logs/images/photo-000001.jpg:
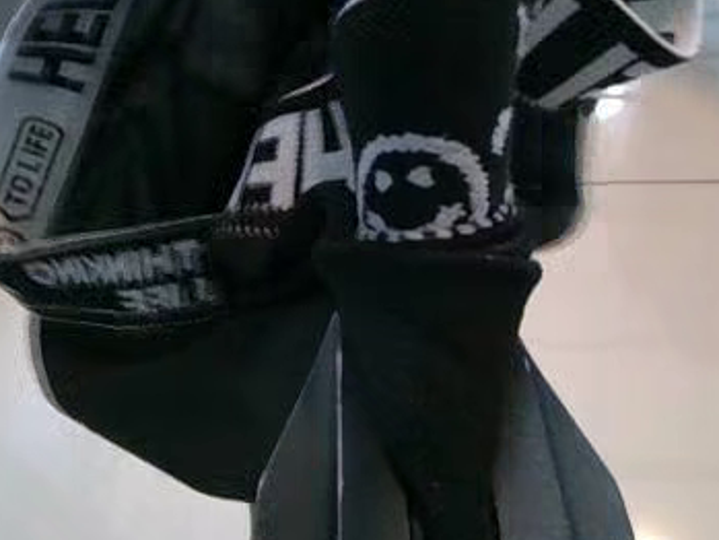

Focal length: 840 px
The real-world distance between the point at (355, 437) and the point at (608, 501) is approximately 2.2 centimeters.
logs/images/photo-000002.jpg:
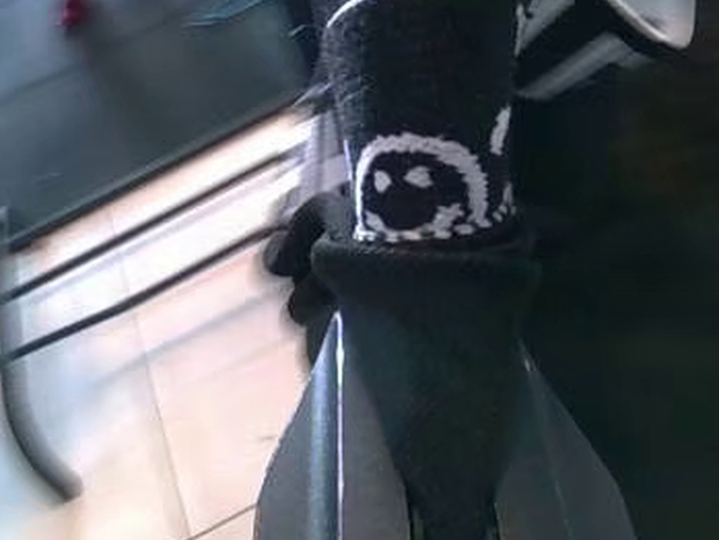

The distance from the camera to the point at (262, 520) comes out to 7.3 centimeters.
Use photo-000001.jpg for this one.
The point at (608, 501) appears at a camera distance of 7.2 centimeters.
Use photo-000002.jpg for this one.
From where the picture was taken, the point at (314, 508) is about 7.0 centimeters away.
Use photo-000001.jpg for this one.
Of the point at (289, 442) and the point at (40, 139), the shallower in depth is the point at (289, 442).
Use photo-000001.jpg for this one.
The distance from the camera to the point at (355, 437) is 7.2 centimeters.
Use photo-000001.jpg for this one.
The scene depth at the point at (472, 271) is 6.8 centimeters.
